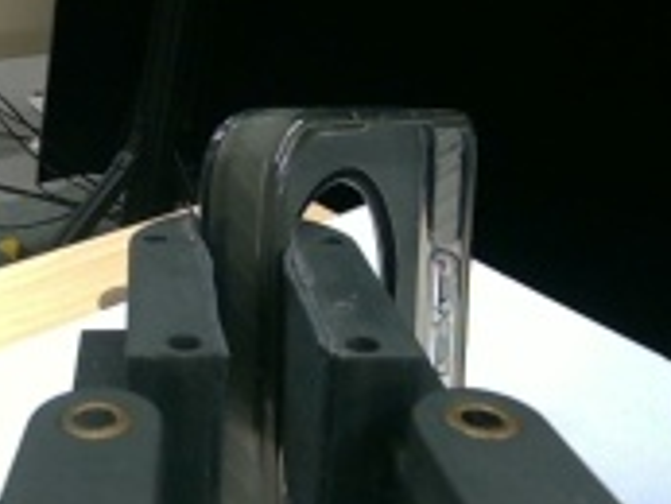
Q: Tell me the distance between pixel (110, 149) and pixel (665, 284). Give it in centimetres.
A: The distance is about 98.7 cm.
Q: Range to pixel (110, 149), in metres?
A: Looks like 1.614 m.
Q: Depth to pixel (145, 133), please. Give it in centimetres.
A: Approximately 155.1 cm.
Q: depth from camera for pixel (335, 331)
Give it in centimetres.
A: 8.3 cm from the camera.
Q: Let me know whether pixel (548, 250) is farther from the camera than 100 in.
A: no
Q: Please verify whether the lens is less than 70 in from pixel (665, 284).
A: yes
